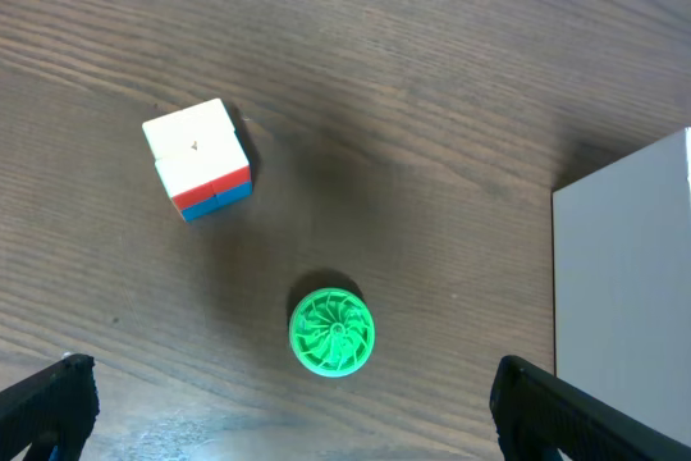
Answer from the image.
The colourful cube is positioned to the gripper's left.
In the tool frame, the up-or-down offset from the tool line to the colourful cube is 0.3 cm up.
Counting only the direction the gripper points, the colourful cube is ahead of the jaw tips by 15.9 cm.
